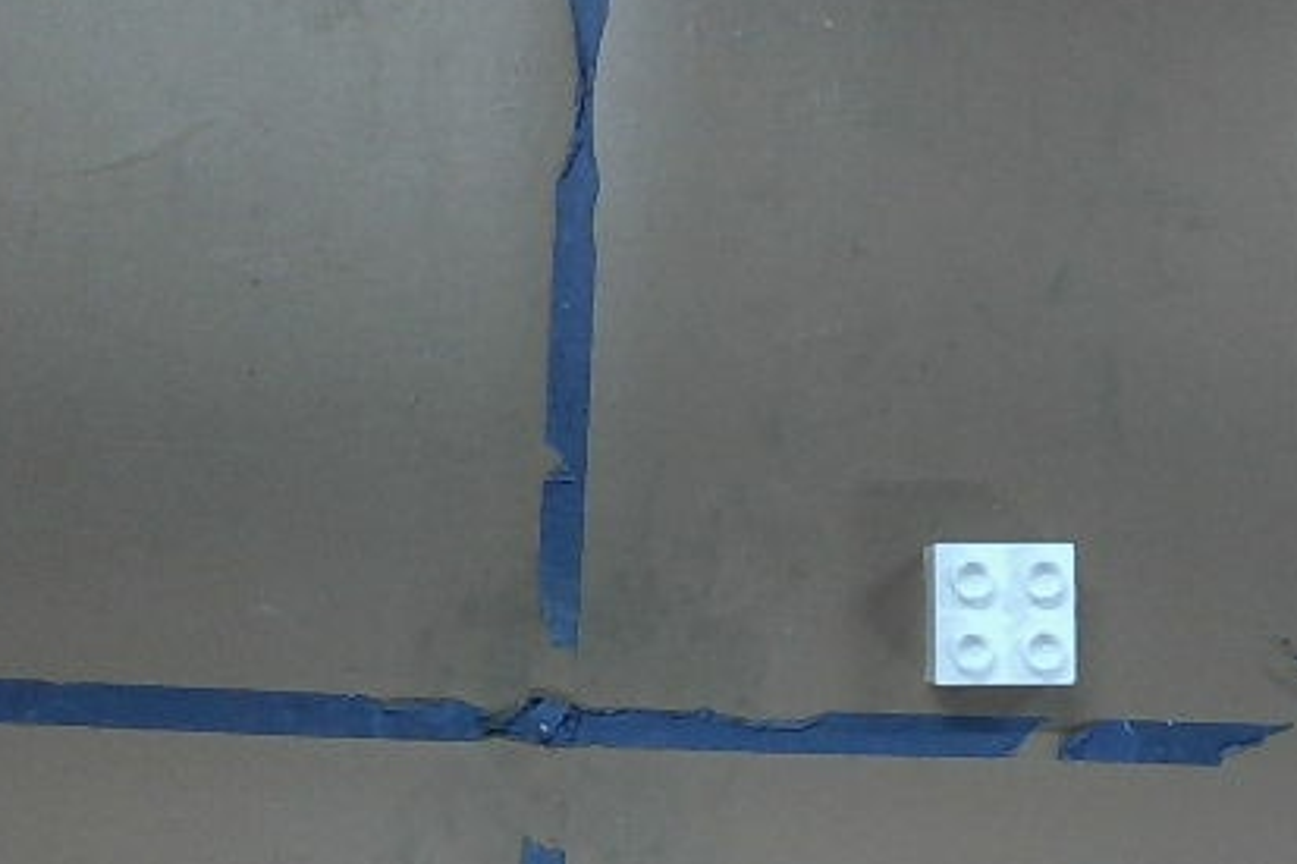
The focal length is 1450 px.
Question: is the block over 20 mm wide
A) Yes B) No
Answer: A

